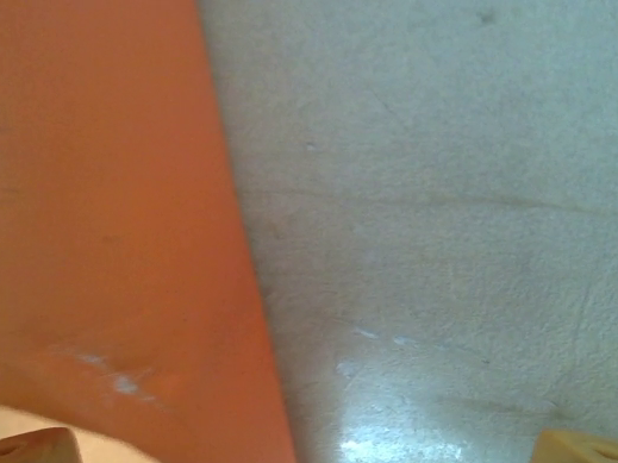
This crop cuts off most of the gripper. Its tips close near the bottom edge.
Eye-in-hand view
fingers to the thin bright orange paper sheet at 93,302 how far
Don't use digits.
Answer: two inches
